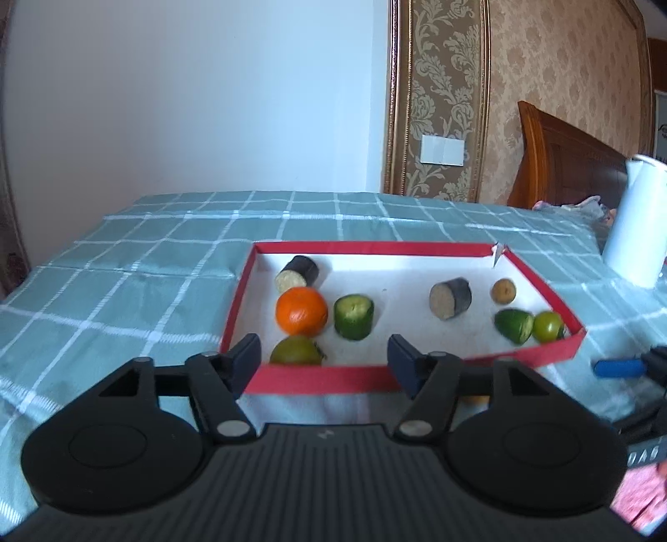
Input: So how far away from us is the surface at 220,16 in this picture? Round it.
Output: 62 cm
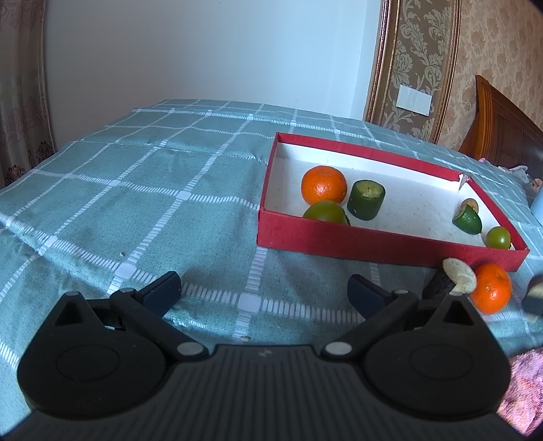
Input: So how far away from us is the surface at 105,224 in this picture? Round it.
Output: 19 cm
